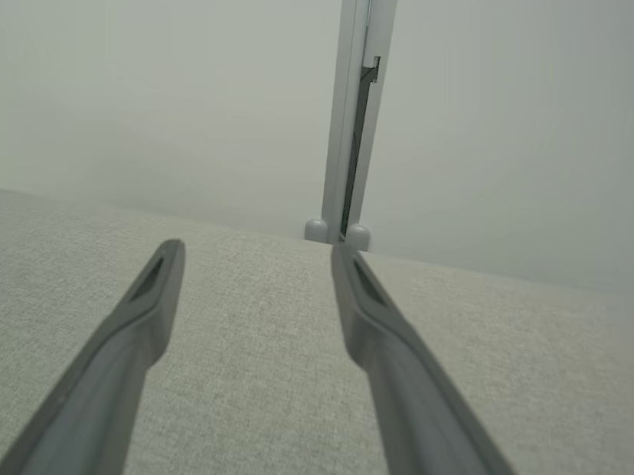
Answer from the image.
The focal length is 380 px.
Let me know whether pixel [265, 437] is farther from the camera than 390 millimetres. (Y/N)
N.

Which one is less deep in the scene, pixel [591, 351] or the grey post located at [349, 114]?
Pixel [591, 351], I think.

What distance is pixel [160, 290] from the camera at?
Its depth is about 81 millimetres.

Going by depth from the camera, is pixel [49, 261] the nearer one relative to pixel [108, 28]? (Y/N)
Y.

